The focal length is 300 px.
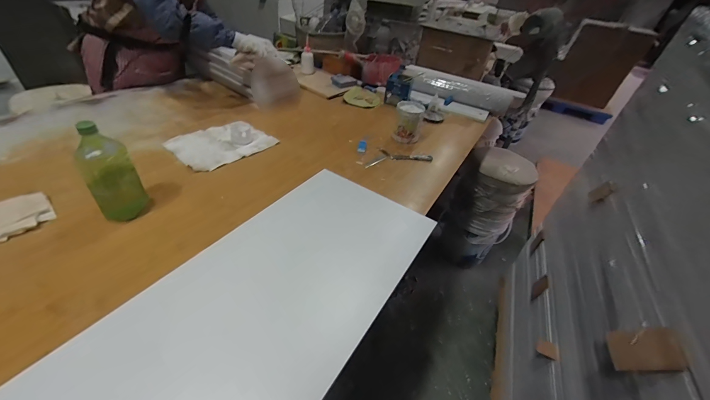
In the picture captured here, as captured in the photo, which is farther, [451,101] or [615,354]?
[451,101]

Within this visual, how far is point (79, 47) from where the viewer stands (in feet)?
3.508

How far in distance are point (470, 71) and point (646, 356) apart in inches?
50.34

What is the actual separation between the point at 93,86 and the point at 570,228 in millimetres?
1793

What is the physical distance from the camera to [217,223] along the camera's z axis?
70.7cm

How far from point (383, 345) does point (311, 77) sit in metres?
1.234

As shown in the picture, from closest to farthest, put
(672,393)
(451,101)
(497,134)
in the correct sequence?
1. (672,393)
2. (451,101)
3. (497,134)

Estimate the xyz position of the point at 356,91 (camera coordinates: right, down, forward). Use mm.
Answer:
(7, -492, 1360)

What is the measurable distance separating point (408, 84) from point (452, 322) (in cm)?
108.5

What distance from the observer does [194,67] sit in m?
1.324

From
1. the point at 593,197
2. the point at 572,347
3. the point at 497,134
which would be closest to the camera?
the point at 572,347

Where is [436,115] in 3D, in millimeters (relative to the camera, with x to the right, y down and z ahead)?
(348, -362, 1281)

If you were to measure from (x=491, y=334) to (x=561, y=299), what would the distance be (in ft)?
1.817

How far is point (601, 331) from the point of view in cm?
68.9

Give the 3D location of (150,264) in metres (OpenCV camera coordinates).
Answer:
(-0.405, 0.127, 0.591)

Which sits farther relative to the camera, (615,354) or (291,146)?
(291,146)

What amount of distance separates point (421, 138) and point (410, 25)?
0.694 m

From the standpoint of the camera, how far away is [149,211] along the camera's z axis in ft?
2.243

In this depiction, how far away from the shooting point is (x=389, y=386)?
1.148 meters

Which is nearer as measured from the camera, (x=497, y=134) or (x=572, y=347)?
(x=572, y=347)

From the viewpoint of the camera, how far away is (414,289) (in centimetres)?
150.3

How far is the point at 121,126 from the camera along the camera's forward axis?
92.2cm

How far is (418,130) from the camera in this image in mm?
1099
